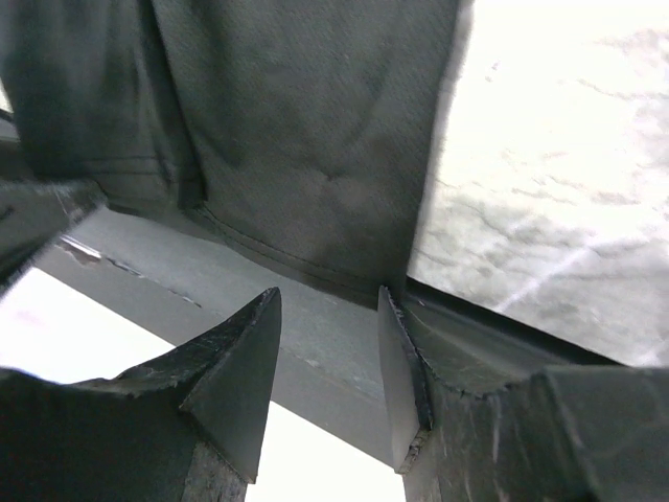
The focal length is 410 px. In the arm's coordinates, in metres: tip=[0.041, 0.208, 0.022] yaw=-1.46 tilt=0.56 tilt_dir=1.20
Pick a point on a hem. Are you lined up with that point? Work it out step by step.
Hem: at (303, 267)
Where the gripper would land: (338, 287)
Gap right in the picture ≈ -0.015 m
Gap up in the picture ≈ 0.005 m
Picture right, in the arm's axes = (cos(yaw), sin(yaw)) = (cos(-1.46), sin(-1.46)) = (0.111, -0.994)
Picture up, in the arm's axes = (-sin(yaw), cos(yaw)) = (0.994, 0.111)
Move = gap right × picture right + gap up × picture up = -0.015 × (0.111, -0.994) + 0.005 × (0.994, 0.111) = (0.003, 0.015) m
Target = tip + move = (0.041, 0.208) + (0.003, 0.015) = (0.044, 0.223) m
Length of the move = √(0.003² + 0.015²) = 0.015 m
Lined up (within 0.02 m)? 0.015 < 0.02, so yes
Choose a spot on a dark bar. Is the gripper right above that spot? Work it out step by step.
Dark bar: at (314, 345)
Where the gripper would land: (338, 287)
Gap right in the picture ≈ -0.015 m
Gap up in the picture ≈ -0.045 m
Picture right, in the arm's axes = (cos(yaw), sin(yaw)) = (cos(-1.46), sin(-1.46)) = (0.111, -0.994)
Picture up, in the arm's axes = (-sin(yaw), cos(yaw)) = (0.994, 0.111)
Move = gap right × picture right + gap up × picture up = -0.015 × (0.111, -0.994) + (-0.045) × (0.994, 0.111) = (-0.046, 0.010) m
Target = tip + move = (0.041, 0.208) + (-0.046, 0.010) = (-0.005, 0.218) m
Length of the move = √((-0.046)² + 0.010²) = 0.047 m
Lined up (within 0.02 m)? 0.047 ≥ 0.02, so no
